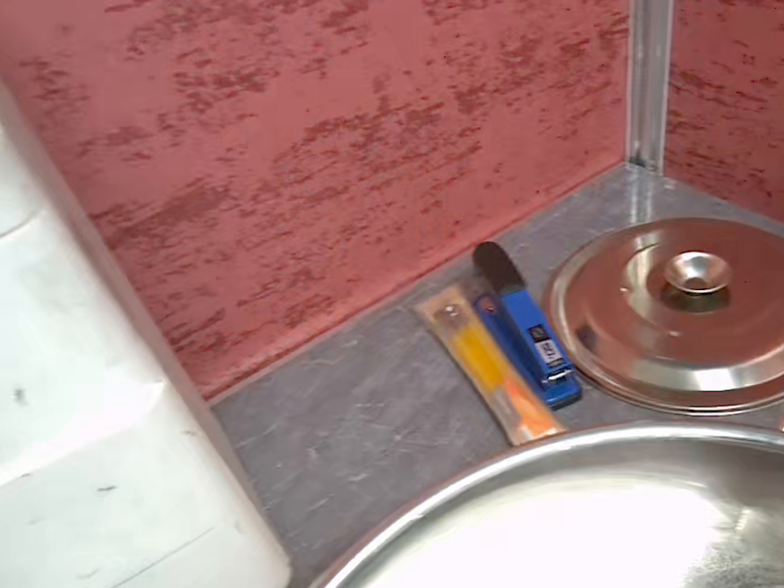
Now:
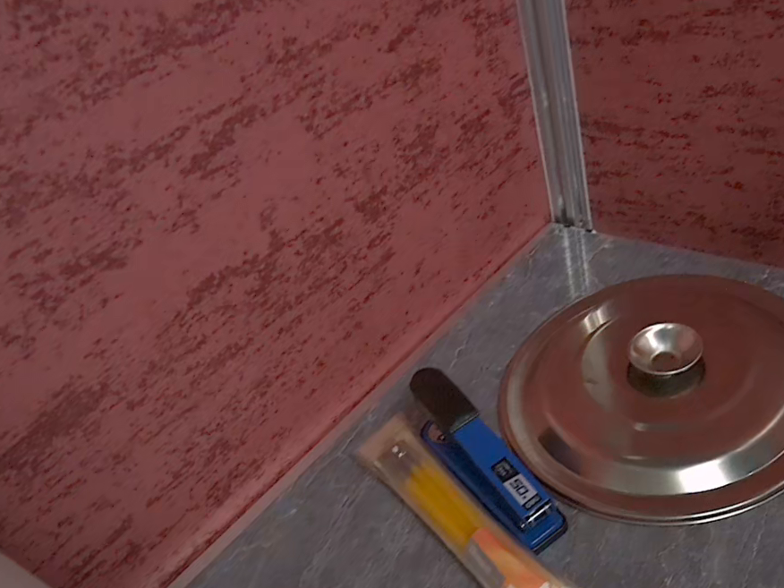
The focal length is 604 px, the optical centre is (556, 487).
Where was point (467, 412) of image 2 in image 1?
[517, 283]
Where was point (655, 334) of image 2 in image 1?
[692, 259]
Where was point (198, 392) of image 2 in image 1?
[296, 220]
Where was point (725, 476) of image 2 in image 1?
[723, 383]
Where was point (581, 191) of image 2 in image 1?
[657, 138]
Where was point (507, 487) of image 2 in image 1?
[538, 347]
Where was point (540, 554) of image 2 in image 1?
[554, 410]
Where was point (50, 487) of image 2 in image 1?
[169, 262]
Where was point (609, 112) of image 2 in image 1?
[696, 65]
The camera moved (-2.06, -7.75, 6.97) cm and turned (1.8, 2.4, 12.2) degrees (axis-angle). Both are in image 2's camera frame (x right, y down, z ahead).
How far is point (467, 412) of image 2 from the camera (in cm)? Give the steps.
Same point in image 1: (517, 283)
Lens distortion: small, but non-square pixels can throw off triangulation
Depth by eye ≈ 41.9 cm
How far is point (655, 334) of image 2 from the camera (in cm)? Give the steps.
Same point in image 1: (692, 259)
Lens distortion: small, but non-square pixels can throw off triangulation
Depth by eye ≈ 47.4 cm
